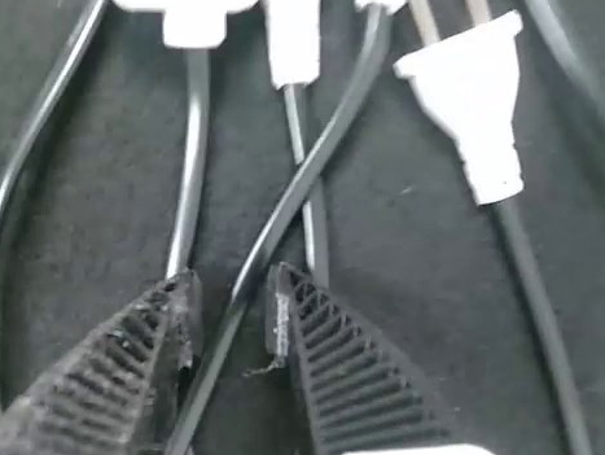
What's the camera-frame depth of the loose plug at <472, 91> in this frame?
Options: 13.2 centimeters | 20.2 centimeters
13.2 centimeters
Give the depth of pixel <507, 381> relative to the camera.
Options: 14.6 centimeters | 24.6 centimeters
14.6 centimeters
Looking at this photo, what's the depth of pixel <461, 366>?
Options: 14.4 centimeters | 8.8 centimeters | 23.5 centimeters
14.4 centimeters
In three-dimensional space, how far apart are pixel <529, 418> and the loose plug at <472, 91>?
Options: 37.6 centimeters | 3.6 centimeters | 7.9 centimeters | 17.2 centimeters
7.9 centimeters
